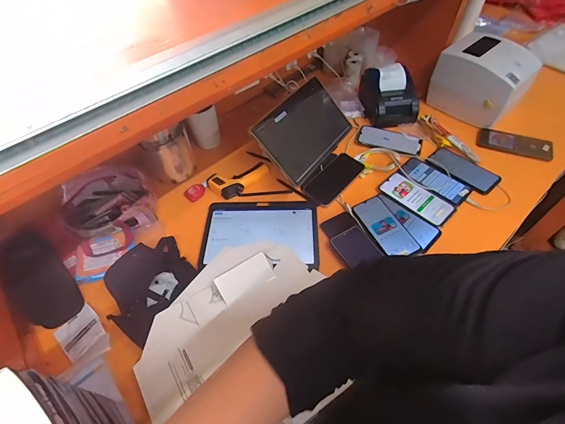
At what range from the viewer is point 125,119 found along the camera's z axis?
340 mm

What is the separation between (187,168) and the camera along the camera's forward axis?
80.8 cm

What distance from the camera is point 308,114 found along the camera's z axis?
81.2 cm

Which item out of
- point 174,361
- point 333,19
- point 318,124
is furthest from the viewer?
point 318,124

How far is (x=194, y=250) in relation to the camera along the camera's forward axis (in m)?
0.672

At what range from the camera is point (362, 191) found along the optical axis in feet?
2.508

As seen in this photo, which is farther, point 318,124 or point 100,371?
point 318,124

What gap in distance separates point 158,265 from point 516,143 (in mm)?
988

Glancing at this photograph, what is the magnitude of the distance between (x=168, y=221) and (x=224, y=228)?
14.1 cm

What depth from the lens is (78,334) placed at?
1.911 ft

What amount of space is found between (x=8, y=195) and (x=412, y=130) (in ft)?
2.932

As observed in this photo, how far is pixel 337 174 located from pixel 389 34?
56.3 cm

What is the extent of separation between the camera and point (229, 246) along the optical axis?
674 mm

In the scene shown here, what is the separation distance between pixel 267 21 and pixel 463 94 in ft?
2.320

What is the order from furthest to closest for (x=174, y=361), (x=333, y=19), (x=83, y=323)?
(x=83, y=323) > (x=174, y=361) > (x=333, y=19)

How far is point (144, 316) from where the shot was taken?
57.9 cm

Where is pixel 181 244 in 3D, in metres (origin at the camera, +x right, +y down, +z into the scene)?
(-0.225, 0.072, 0.687)

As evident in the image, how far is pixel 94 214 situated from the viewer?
2.206 feet

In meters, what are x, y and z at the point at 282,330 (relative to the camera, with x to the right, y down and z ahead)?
(0.000, 0.185, 0.483)

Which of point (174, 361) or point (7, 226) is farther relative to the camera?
point (7, 226)

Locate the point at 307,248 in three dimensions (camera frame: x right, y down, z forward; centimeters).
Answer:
(5.3, 7.8, 66.1)

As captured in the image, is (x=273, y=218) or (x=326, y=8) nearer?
(x=326, y=8)

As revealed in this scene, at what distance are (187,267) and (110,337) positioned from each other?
18.0cm
